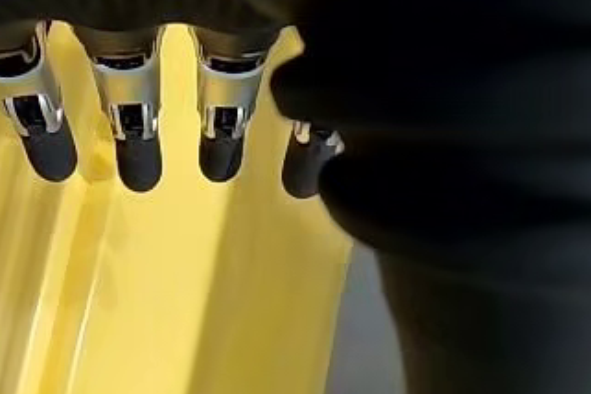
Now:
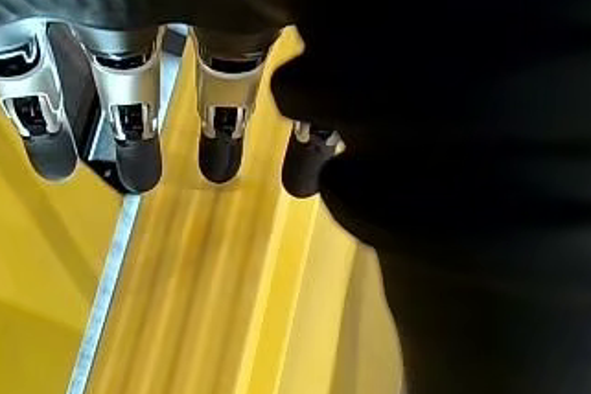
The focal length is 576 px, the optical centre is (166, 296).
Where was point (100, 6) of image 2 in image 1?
on the gripper
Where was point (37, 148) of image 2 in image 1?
on the gripper
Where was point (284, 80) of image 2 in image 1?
on the gripper
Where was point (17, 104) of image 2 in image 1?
on the gripper
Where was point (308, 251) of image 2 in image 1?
out of view
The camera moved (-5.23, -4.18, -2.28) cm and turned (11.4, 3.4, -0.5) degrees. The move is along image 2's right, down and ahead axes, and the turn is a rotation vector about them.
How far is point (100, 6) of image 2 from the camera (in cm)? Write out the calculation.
Same point in image 1: it moves with the camera, so can't triangulate
Depth: about 8.6 cm
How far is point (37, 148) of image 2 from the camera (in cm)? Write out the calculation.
Same point in image 1: it moves with the camera, so can't triangulate
Depth: about 14.8 cm
